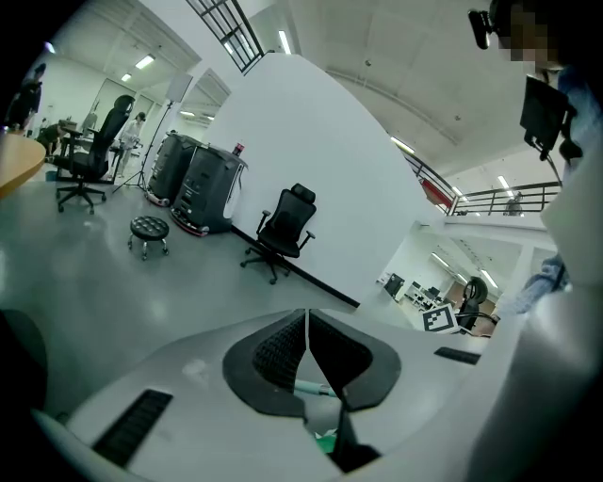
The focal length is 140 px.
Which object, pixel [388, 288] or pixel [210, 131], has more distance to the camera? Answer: Pixel [388, 288]
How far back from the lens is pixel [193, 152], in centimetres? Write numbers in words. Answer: One hundred fifty-four centimetres
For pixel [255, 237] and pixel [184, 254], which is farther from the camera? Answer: Pixel [255, 237]
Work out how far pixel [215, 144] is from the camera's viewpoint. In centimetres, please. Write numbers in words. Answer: Two hundred centimetres
